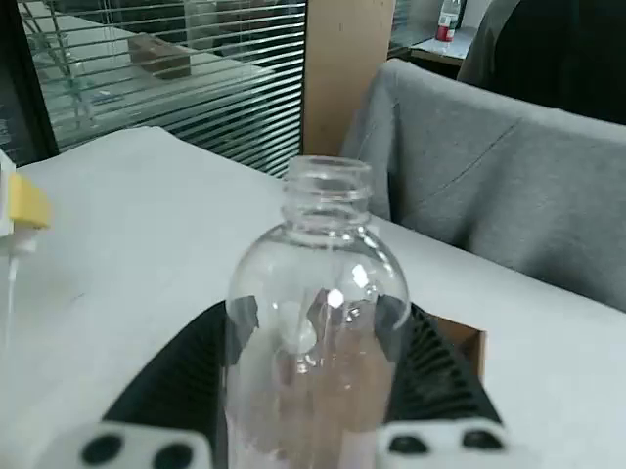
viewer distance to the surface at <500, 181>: 47.6 cm
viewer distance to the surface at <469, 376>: 9.2 cm
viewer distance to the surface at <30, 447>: 33.2 cm
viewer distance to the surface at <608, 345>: 42.6 cm
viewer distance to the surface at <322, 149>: 116.4 cm
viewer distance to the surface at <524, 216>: 47.9 cm
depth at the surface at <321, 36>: 99.2 cm
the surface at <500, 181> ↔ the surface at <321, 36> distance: 67.3 cm
